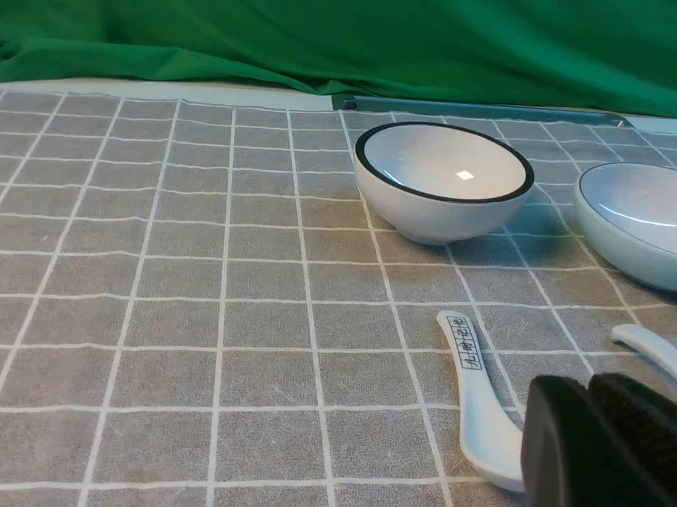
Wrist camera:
estimated depth of the spot at pixel [255, 24] (millimetres) = 586
estimated depth of the spot at pixel [25, 136] (millimetres) = 486
estimated depth of the spot at pixel [307, 58] (millimetres) = 606
estimated depth of the spot at pixel [63, 258] (millimetres) = 367
estimated depth of the spot at pixel [282, 76] (millimetres) = 607
estimated depth of the spot at pixel [259, 471] (millimetres) = 264
estimated depth of the spot at pixel [53, 45] (millimetres) = 567
est. distance the spot at pixel [259, 471] to the spot at pixel [63, 258] (millimetres) = 185
